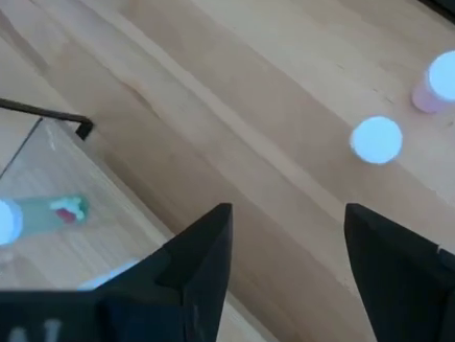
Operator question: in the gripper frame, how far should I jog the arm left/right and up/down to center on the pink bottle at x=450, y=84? right: 0.09 m and up: 0.03 m
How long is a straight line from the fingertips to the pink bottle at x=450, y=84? 0.13 m
